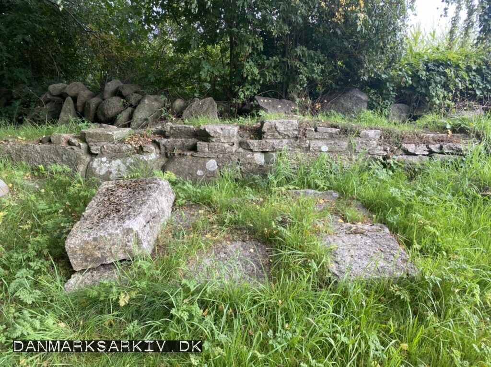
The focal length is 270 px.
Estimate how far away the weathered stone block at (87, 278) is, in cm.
191.2
